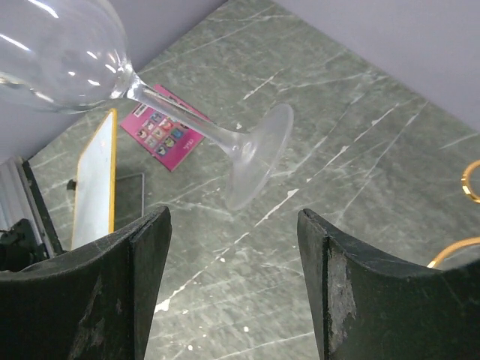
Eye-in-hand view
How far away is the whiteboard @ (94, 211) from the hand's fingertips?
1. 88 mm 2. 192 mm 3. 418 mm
3. 418 mm
